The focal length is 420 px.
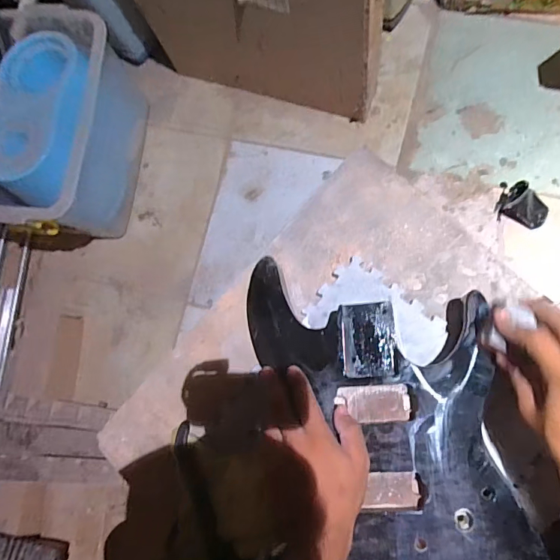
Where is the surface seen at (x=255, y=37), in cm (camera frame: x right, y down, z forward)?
(-4.3, -46.6, 86.8)

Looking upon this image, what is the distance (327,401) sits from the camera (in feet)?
1.402

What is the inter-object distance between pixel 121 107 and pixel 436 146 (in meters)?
0.687

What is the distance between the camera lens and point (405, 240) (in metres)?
0.501

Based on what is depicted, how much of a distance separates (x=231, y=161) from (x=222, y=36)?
24.4 centimetres

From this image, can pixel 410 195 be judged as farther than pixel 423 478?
Yes

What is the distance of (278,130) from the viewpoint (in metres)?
1.005

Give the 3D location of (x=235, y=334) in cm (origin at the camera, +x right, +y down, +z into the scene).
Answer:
(-5.3, 6.8, 51.7)

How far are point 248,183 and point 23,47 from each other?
1.603ft

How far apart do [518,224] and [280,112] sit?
0.584 m

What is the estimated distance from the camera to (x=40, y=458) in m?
0.878

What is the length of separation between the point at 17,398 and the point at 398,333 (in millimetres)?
834

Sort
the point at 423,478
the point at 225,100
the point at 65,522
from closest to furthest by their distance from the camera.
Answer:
the point at 423,478
the point at 65,522
the point at 225,100

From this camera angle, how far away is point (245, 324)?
20.12 inches

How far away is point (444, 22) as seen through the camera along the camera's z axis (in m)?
0.990

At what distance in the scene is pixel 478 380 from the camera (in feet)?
1.328

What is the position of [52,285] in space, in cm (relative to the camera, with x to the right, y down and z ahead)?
(-53.8, 1.8, 105.1)

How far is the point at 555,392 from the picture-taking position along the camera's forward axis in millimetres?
327

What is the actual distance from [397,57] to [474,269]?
0.718 m

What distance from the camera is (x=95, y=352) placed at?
1.000 m

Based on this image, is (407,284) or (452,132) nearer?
(407,284)

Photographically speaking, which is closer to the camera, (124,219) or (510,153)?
(510,153)

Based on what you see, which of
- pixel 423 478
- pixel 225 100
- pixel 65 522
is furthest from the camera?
pixel 225 100
